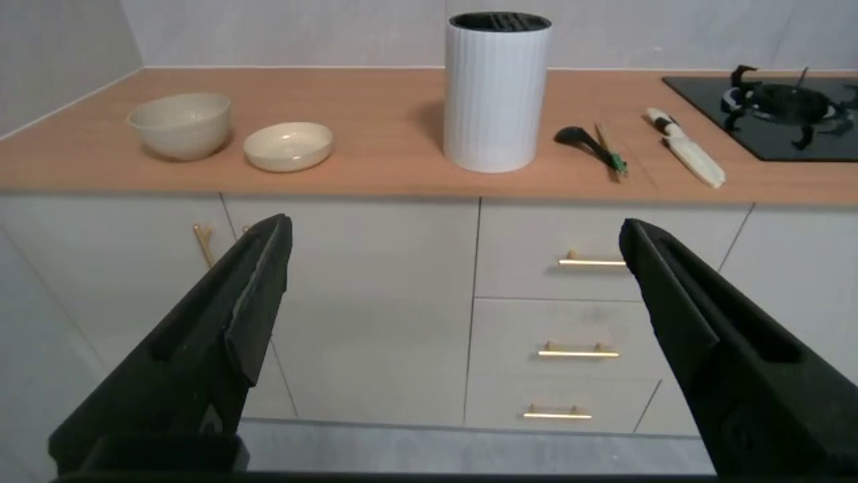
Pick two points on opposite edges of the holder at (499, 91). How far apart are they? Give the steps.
True size ~ 12.7 cm
Edges: (447, 90), (543, 92)
Size in pixels = sqrt((543 - 447)**2 + (92 - 90)**2) = 96 px
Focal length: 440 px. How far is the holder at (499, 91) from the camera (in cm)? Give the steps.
Distance = focal length * true size / size in pixels = 440 * 12.7 / 96 = 58.2 cm
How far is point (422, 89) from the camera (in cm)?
92.4
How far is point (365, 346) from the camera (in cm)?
84.3
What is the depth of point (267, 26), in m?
1.022
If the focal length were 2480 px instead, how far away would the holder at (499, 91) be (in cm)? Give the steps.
Distance = focal length * true size / size in pixels = 2480 * 12.7 / 96 = 328.1 cm
